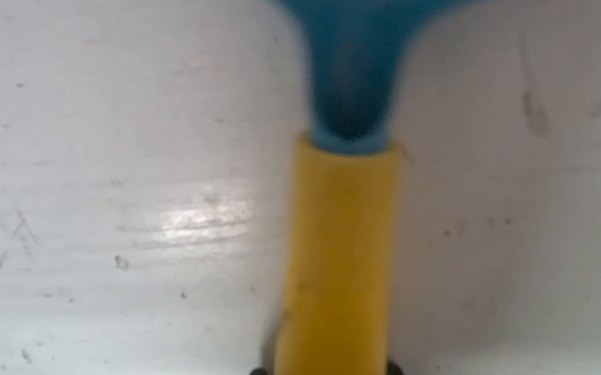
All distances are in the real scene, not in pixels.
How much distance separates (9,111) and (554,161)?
0.103 meters

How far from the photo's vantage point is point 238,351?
9.8cm

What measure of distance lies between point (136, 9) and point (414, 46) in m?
0.047

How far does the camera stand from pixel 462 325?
8.6 centimetres

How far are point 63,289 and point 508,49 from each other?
0.349 ft

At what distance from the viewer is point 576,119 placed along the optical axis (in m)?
0.063

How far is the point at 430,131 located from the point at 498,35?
1.8 centimetres

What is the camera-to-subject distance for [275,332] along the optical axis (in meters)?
0.094

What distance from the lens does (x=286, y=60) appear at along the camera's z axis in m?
0.066

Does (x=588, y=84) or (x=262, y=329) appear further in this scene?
(x=262, y=329)

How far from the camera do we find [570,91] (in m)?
0.062

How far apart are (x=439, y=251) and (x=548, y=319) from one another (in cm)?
3.0

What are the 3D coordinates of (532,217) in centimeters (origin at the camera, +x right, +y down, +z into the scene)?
(4.6, 0.5, 7.2)

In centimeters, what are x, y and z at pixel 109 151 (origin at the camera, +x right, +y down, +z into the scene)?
(-3.7, -0.7, 7.7)

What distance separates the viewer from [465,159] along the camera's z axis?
0.069m

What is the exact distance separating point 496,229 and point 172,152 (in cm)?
6.6

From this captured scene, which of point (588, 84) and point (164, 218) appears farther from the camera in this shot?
point (164, 218)

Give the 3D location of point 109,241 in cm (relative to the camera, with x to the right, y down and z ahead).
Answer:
(-4.2, 1.1, 8.7)

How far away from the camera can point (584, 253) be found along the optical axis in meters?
0.074

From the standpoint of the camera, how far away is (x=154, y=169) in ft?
0.255

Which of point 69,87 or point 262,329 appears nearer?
point 69,87
